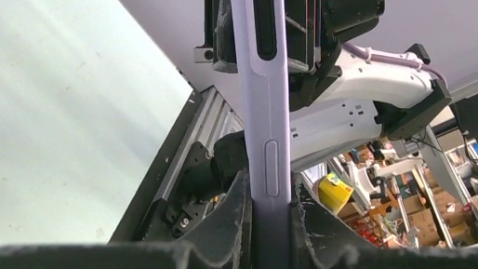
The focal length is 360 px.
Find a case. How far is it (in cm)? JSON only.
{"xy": [267, 116], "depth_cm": 10.6}
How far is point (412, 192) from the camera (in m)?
5.316
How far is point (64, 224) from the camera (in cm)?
41.0
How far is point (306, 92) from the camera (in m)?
0.361
